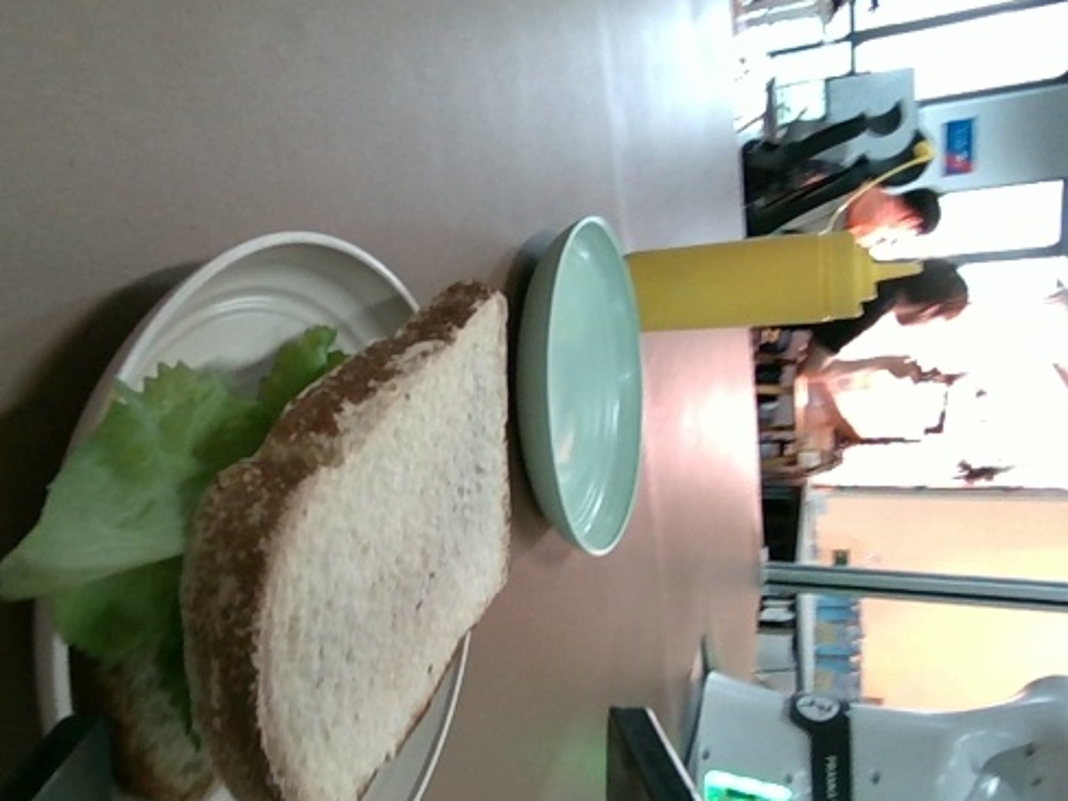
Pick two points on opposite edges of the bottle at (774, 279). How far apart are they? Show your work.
Actual span ≈ 6.5 cm
Opposite edges: (771, 236), (778, 325)
Span in pixels = √((778 - 771)² + (325 - 236)²) = 89 px
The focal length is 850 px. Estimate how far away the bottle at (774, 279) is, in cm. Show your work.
Depth = focal length × actual span / span in pixels = 850 × 6.5 / 89 = 62.1 cm
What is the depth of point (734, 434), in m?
1.268
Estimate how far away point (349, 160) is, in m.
0.317
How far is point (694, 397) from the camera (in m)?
0.965
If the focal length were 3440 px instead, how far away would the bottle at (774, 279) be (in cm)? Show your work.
Depth = focal length × actual span / span in pixels = 3440 × 6.5 / 89 = 251.2 cm
